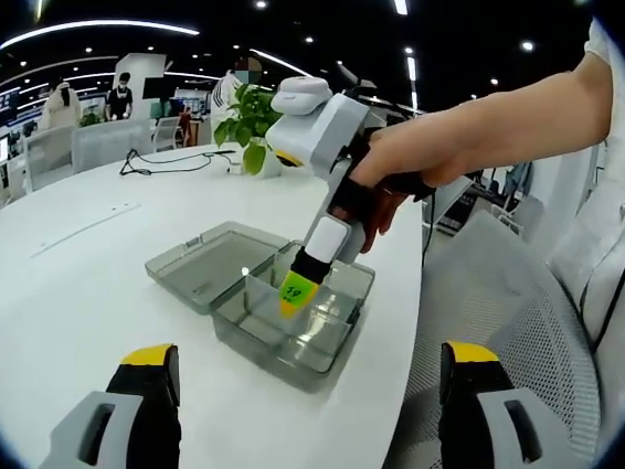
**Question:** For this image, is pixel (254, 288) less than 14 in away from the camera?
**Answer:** Yes

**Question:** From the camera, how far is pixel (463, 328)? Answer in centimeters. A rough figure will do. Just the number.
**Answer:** 22

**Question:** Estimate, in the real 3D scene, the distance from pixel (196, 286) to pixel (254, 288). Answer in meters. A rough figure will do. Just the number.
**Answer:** 0.07

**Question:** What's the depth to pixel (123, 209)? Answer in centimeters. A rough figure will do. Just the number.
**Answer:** 38

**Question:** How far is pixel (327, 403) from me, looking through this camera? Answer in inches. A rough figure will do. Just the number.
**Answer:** 6

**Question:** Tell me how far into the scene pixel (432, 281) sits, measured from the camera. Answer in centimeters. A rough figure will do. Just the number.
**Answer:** 34

